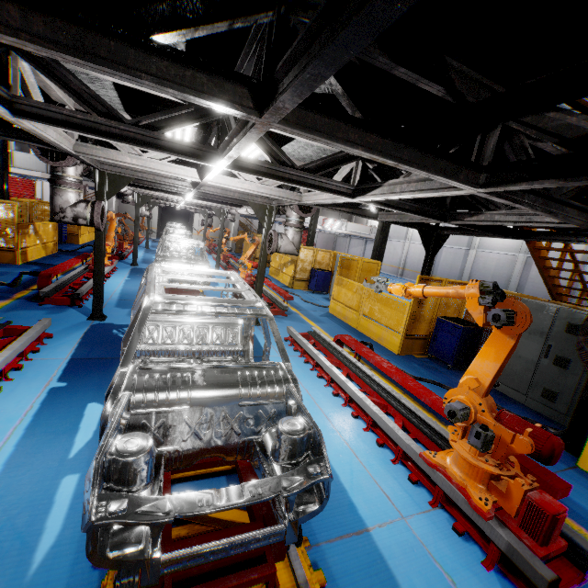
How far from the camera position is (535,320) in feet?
20.5

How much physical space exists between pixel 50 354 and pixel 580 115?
7354 millimetres

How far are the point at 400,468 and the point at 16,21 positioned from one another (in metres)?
5.10

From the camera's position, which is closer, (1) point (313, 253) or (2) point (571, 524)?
(2) point (571, 524)

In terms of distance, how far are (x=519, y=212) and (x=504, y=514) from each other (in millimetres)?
3742

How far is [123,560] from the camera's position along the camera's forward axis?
1712 mm

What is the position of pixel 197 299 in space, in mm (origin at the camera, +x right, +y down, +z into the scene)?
(-1133, 59, 3436)

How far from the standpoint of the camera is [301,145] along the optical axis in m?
4.91

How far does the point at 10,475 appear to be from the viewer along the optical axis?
2887 millimetres

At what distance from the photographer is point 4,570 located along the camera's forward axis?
2.17 m

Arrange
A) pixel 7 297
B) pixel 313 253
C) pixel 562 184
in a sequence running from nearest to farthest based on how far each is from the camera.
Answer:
pixel 562 184 → pixel 7 297 → pixel 313 253

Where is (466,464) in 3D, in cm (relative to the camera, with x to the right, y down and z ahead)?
(186, 184, 318)

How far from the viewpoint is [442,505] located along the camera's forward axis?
11.1ft

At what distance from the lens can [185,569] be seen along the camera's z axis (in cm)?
201

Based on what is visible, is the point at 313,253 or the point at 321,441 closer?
the point at 321,441

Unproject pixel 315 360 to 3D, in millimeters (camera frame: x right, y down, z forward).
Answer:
(458, 1413, 6238)

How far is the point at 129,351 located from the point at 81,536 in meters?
1.55

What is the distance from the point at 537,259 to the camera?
7.04m

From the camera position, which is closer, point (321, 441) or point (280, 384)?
point (321, 441)

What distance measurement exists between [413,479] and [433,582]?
1.11m

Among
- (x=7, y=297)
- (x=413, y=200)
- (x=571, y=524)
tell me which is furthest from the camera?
(x=7, y=297)

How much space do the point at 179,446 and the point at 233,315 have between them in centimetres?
136

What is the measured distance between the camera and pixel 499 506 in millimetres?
2949
